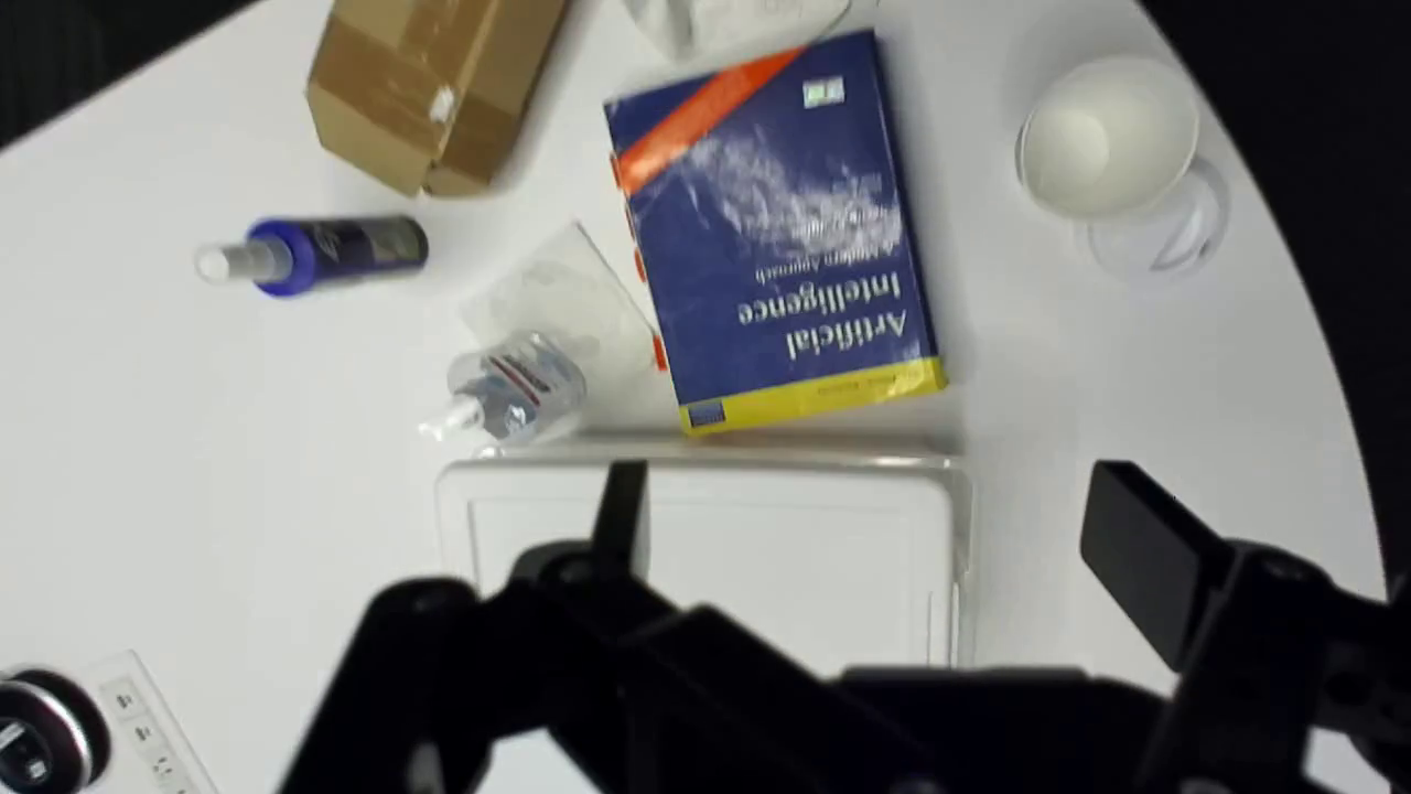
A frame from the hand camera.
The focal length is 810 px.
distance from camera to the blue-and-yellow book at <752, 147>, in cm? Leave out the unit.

52.9

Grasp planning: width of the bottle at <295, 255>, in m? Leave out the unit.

0.044

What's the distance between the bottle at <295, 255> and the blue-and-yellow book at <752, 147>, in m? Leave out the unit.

0.294

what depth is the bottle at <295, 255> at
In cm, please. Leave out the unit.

49.8

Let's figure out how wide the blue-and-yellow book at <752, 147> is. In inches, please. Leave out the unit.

7.0

